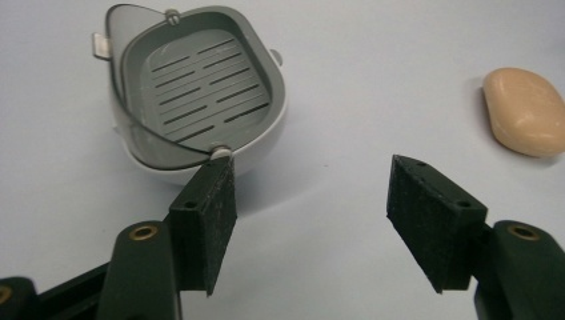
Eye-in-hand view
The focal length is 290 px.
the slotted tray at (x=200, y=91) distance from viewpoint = 17.1 centimetres
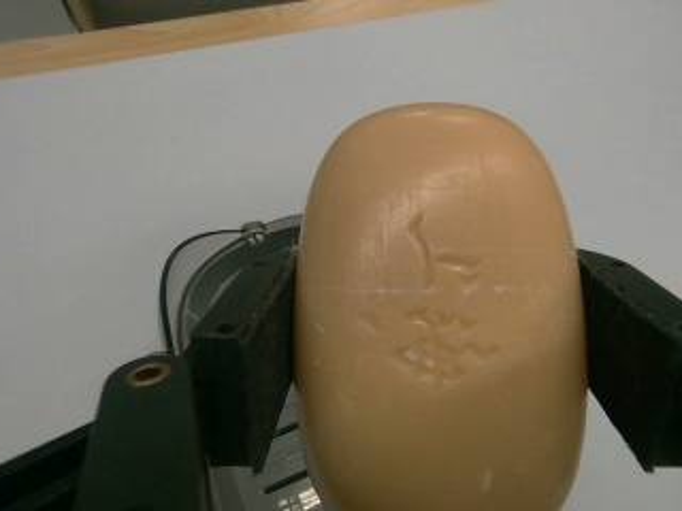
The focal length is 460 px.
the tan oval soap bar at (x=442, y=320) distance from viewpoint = 7.4 centimetres
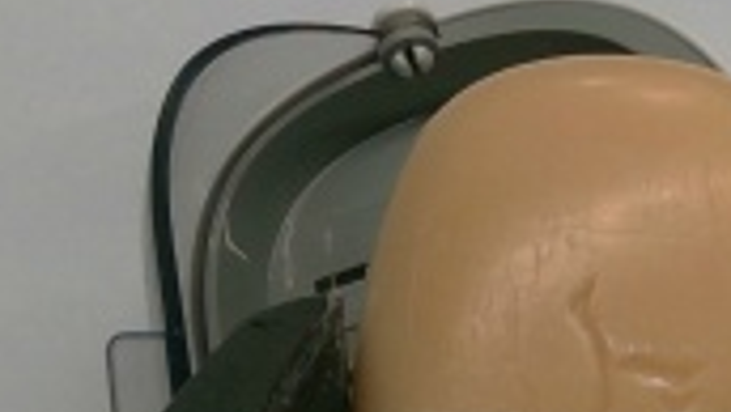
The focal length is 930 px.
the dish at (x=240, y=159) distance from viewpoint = 14.6 centimetres
